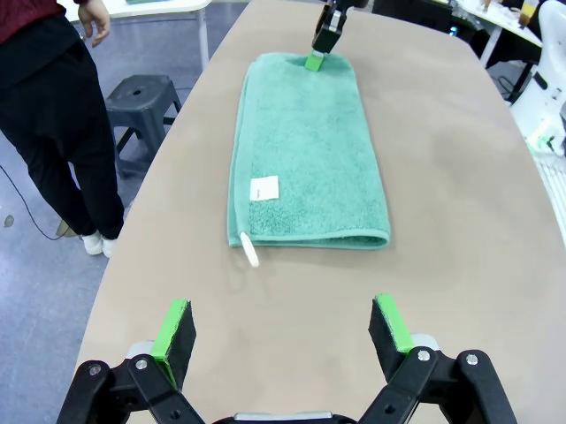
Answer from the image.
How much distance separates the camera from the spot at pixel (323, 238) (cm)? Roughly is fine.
31 centimeters

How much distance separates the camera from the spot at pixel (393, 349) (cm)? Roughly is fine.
10 centimeters

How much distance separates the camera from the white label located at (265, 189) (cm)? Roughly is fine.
35 centimeters

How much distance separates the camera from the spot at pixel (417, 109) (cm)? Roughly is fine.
47 centimeters

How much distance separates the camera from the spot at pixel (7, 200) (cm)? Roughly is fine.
135 centimeters

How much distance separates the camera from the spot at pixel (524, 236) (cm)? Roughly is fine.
35 centimeters

